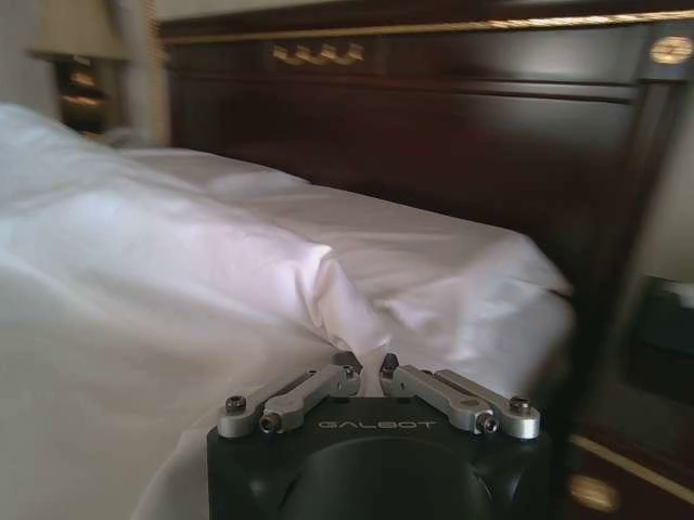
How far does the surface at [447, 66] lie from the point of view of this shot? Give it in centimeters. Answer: About 105.2 cm.
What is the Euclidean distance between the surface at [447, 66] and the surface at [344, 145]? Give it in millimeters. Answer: About 396 mm, straight-line.
